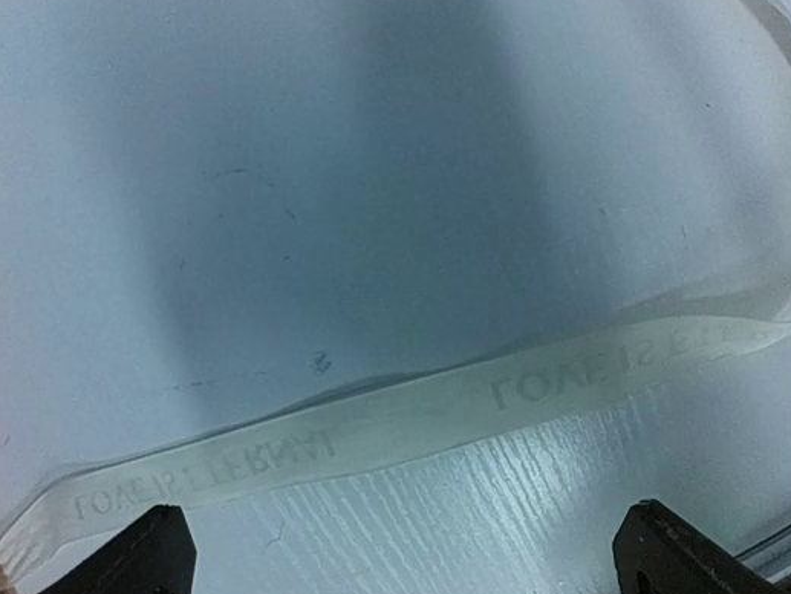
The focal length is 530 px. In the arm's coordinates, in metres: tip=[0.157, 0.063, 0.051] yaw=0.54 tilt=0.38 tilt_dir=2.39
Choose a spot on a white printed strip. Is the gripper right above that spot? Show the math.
White printed strip: pixel (436, 412)
Going straight down, the gripper lands at: (432, 426)
Offset right in the image ≈ 0.001 m
Offset up in the image ≈ 0.004 m
Image right, in the arm's axes = (cos(yaw), sin(yaw)) = (cos(0.54), sin(0.54)) = (0.858, 0.514)
Image up, in the arm's axes = (-sin(yaw), cos(yaw)) = (-0.514, 0.858)
Move = offset right × image right + offset up × image up = 0.001 × (0.858, 0.514) + 0.004 × (-0.514, 0.858) = (-0.001, 0.004) m
New position = tip + move = (0.157, 0.063) + (-0.001, 0.004) = (0.156, 0.067) m
Distance to move = √((-0.001)² + 0.004²) = 0.004 m
Lined up (within 0.02 m)? 0.004 < 0.02, so yes
